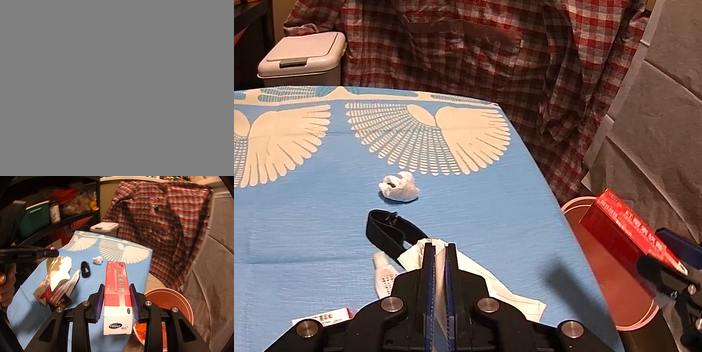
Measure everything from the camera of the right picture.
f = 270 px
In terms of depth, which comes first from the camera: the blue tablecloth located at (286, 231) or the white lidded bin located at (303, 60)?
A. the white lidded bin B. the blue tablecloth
B.
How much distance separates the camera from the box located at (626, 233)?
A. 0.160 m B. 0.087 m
A.
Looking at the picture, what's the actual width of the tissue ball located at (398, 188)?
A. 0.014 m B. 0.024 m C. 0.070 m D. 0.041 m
D.
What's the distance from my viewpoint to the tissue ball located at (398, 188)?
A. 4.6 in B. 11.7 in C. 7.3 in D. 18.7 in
B.
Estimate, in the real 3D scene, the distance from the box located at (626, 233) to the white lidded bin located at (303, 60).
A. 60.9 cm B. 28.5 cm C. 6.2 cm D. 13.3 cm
A.
